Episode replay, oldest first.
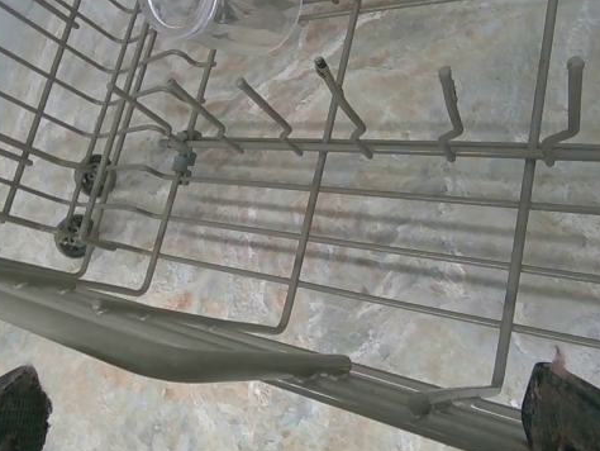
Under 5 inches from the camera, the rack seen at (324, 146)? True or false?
false
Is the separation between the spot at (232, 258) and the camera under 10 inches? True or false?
false
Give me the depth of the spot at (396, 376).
10.3 inches
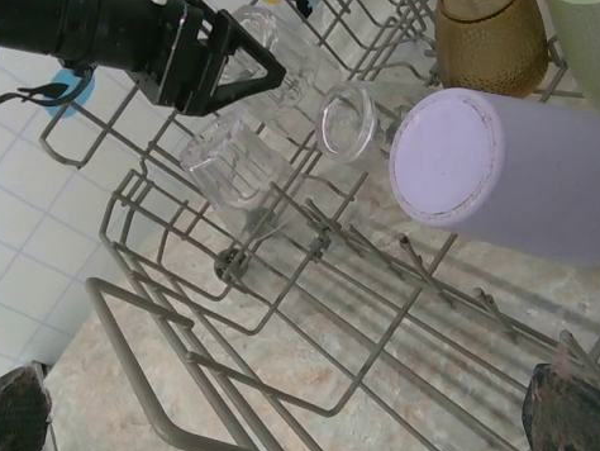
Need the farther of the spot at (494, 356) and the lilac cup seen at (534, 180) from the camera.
the spot at (494, 356)
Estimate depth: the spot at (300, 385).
15.7 inches
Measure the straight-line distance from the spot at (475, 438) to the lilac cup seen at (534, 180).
6.8 inches
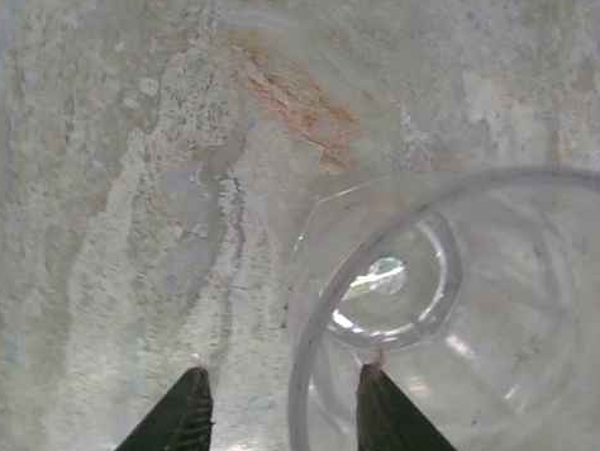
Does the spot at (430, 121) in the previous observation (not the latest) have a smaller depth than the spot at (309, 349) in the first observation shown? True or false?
true
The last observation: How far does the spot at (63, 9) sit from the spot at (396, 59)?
4.2 inches
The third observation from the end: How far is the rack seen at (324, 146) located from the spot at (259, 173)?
2.9 inches
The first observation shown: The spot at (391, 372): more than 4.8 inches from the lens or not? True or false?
true
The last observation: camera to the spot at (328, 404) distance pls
7.2 inches
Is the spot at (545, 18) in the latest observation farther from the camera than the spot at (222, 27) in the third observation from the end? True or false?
false
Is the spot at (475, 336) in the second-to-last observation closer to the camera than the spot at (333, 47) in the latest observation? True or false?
false
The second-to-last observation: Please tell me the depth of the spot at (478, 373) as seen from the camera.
12.5 inches
